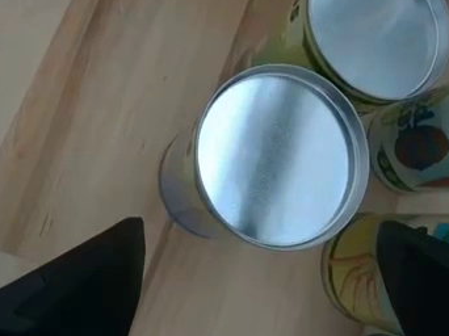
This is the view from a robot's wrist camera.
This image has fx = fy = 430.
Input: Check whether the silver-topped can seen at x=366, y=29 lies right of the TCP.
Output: Yes.
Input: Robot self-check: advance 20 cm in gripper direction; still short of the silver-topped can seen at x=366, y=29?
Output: No.
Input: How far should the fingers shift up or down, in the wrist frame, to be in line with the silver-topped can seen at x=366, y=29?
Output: I'd say 5.0 cm up.
